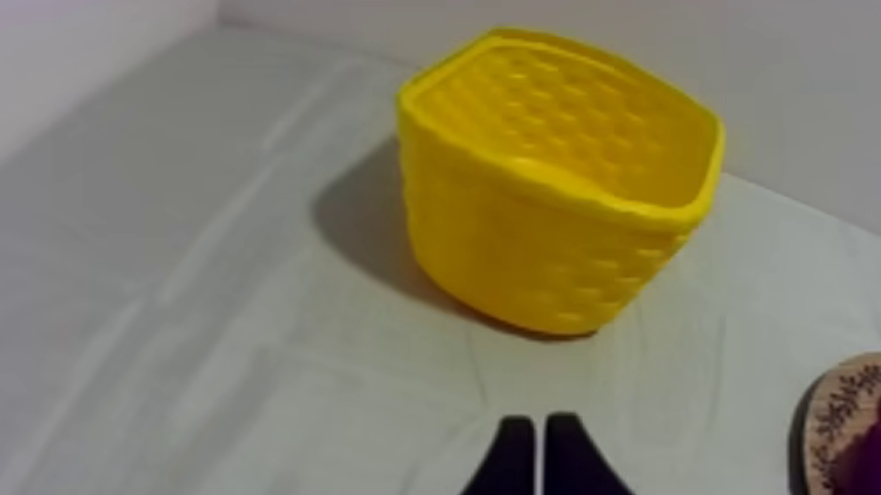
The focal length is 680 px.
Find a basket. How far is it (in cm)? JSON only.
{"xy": [560, 148], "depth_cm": 56.4}
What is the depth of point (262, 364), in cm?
34.9
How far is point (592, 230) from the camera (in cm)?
36.4
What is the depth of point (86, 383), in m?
0.301
